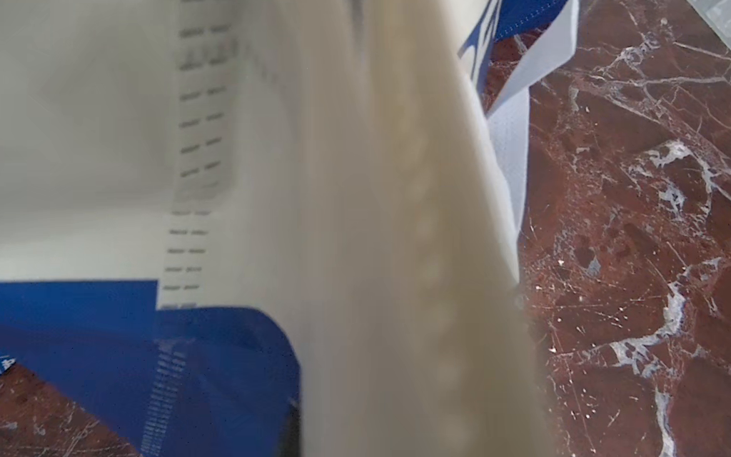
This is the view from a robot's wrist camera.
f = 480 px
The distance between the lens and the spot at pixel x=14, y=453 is 22.7 centimetres.
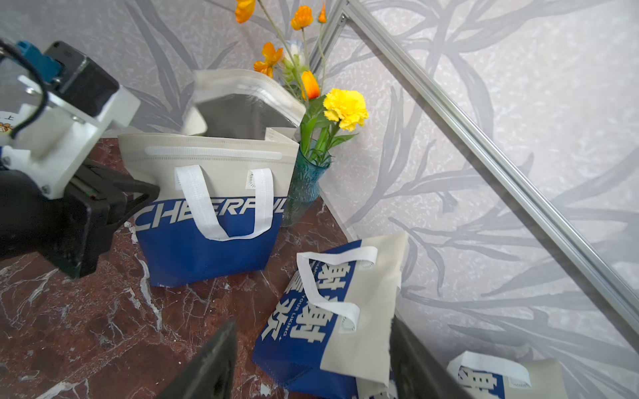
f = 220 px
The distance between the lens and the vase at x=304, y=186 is 49.3 centimetres.
